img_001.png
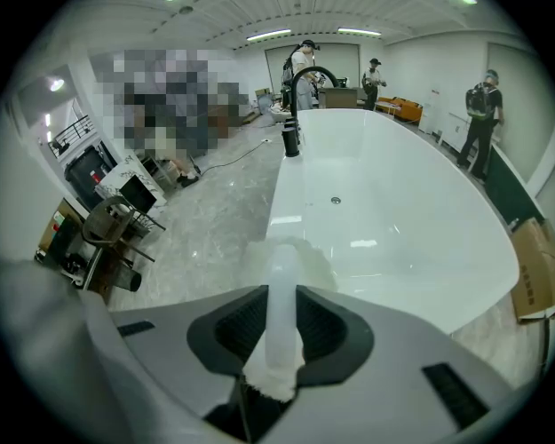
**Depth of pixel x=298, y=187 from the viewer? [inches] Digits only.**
9.7

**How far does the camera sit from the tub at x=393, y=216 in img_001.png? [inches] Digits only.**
25.8

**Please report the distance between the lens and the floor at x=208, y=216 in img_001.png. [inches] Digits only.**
46.0

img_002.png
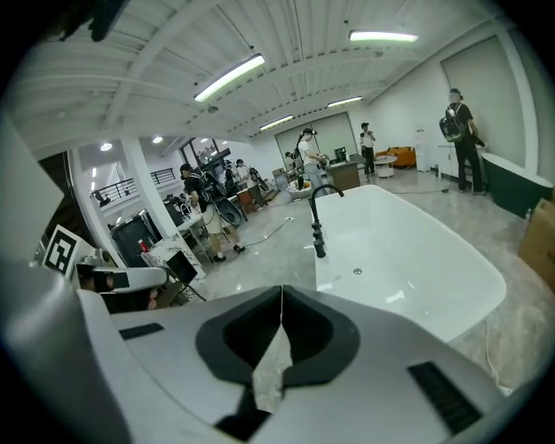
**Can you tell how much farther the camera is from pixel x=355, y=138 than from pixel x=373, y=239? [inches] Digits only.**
114.2

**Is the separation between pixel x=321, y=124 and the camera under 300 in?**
Yes

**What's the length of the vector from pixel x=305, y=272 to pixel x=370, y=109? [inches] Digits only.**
226.4

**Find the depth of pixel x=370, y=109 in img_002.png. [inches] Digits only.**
129.3

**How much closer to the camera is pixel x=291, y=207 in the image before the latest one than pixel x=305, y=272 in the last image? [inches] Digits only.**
42.8

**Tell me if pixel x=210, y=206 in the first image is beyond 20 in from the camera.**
Yes

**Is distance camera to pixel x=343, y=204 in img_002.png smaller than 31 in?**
No

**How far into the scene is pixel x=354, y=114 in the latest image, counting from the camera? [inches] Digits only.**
143.5

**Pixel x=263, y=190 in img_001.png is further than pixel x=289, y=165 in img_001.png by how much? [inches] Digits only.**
34.3

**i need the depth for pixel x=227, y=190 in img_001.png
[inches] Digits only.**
53.8

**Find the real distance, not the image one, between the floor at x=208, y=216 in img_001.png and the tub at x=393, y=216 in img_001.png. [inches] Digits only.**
56.7

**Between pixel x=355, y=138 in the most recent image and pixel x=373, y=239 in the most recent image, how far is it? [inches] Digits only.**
187.6

